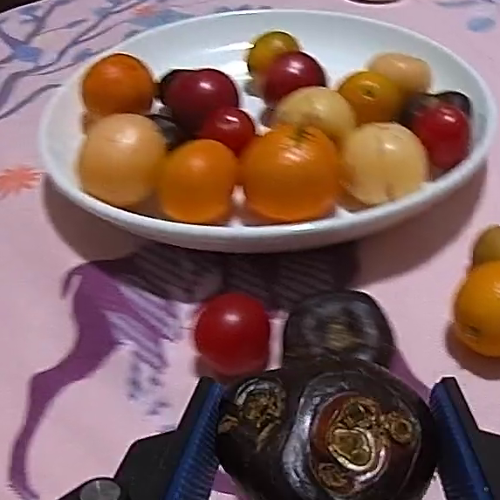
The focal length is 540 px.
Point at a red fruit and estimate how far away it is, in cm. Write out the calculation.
Location: (234, 325)
Opposite edges: (194, 334), (270, 334)
Size in pixels = 270 - 194 = 76 px
Physical size ≈ 2.7 cm
Distance from the camera = focal length · physical size / size in pixels = 540 · 2.7 / 76 = 19.2 cm
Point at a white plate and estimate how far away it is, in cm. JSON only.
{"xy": [340, 41], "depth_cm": 37.0}
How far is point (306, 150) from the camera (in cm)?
22.5
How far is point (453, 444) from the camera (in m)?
0.096
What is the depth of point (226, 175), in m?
0.227
